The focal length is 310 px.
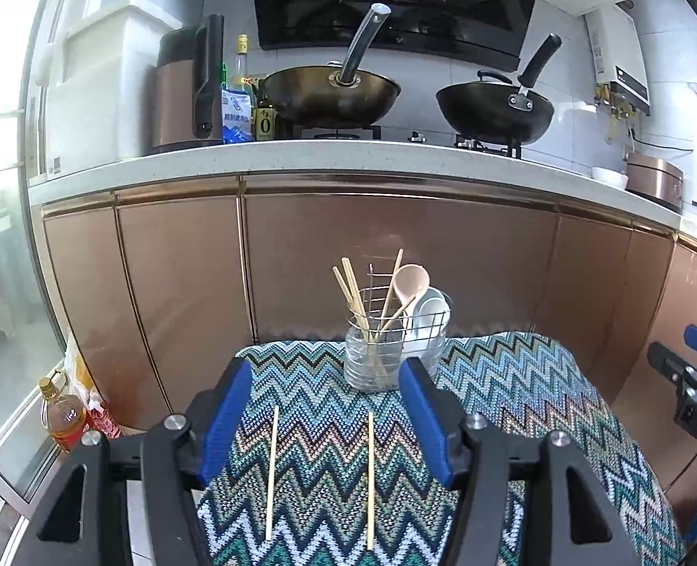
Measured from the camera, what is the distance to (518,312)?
54.4cm

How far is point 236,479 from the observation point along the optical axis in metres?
0.265

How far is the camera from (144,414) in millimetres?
634

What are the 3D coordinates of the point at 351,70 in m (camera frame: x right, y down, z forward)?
(0.012, -0.387, 0.460)

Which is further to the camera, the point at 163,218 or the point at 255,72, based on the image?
the point at 255,72

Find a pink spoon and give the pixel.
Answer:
[411, 281]

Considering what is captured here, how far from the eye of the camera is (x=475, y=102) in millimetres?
562

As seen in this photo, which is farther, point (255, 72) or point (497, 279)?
point (255, 72)

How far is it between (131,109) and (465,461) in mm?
637

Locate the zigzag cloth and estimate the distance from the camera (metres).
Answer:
(504, 395), 0.395 metres

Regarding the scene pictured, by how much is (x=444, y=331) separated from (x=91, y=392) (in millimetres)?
928

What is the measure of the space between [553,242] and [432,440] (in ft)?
1.853

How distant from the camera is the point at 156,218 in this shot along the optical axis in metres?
0.438

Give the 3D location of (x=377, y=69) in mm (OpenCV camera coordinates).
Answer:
(109, -705, 826)

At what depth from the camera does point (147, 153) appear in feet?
1.448

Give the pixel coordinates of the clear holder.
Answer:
(373, 360)

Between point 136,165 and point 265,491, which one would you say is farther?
point 136,165

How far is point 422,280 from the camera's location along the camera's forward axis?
0.408 m

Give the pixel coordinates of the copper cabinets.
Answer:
(181, 271)

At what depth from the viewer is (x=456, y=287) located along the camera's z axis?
20.24 inches

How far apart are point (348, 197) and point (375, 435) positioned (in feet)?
1.096
